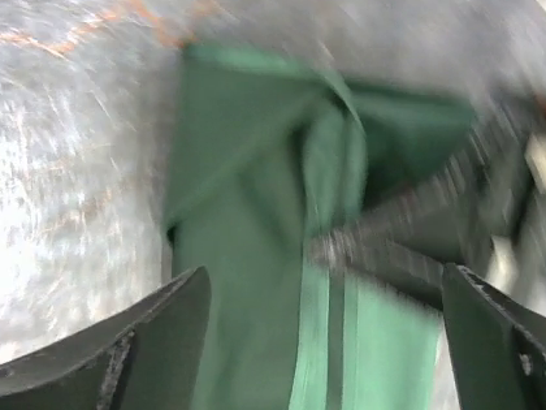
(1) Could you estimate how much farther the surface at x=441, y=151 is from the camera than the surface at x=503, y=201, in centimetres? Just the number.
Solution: 7.8
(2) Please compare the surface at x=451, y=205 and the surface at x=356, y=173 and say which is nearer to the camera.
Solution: surface at x=451, y=205
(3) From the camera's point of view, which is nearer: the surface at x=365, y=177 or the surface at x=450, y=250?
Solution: surface at x=450, y=250
